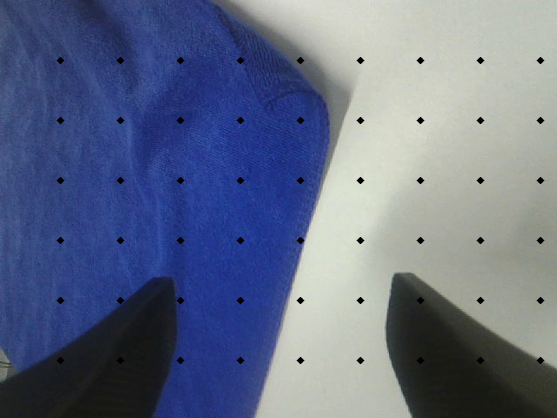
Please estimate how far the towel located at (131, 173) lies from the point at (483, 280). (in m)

The towel located at (131, 173) and the point at (483, 280) are 0.198 m apart.

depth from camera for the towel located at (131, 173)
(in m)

The towel located at (131, 173) has a depth from the camera of 0.263 m.

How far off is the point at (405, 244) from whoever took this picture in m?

Seen from the camera, the point at (405, 244) lies at a depth of 0.180 m.

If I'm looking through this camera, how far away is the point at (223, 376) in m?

The camera is separated from the point at (223, 376) by 0.245 m.

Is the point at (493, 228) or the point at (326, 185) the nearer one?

Comparing how far the point at (493, 228) and the point at (326, 185) are from the camera, the nearer is the point at (493, 228).

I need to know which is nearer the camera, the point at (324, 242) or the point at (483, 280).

From the camera's viewpoint, the closer of the point at (324, 242) and the point at (483, 280) is the point at (483, 280).

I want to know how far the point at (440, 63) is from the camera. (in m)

Relative to the camera, the point at (440, 63) sits at a depth of 0.163 m.

